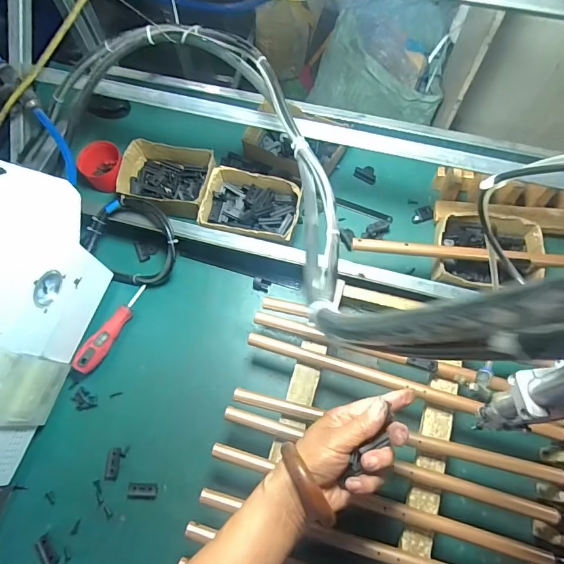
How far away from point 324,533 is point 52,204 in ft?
1.51

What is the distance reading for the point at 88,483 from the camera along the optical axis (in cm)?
54.4

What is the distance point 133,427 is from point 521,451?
19.71 inches

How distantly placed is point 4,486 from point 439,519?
0.52 meters

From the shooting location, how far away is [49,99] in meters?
0.58

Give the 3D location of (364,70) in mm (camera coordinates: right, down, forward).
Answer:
(171, -435, 870)

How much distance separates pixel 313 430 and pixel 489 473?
0.28 metres

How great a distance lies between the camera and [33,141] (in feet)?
2.05

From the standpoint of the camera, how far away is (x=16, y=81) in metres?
0.57

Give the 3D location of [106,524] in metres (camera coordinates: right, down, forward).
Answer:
(-0.218, 0.302, 0.526)

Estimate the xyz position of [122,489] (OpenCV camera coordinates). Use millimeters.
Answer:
(-204, 264, 537)

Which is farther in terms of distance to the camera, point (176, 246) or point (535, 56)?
point (535, 56)

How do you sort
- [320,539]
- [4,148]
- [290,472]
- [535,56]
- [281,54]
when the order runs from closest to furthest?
[290,472]
[320,539]
[4,148]
[535,56]
[281,54]

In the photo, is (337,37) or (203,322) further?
(337,37)

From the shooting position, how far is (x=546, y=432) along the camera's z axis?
1.546ft

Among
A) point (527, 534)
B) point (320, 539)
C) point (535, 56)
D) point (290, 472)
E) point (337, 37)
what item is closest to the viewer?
point (290, 472)

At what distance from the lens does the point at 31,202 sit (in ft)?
1.47

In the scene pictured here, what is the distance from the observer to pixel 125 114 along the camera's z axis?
742 millimetres

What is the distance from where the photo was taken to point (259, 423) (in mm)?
503

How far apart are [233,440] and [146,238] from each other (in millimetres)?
324

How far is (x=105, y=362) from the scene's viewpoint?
60.3 centimetres

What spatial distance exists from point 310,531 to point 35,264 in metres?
0.41

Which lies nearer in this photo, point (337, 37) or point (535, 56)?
point (535, 56)
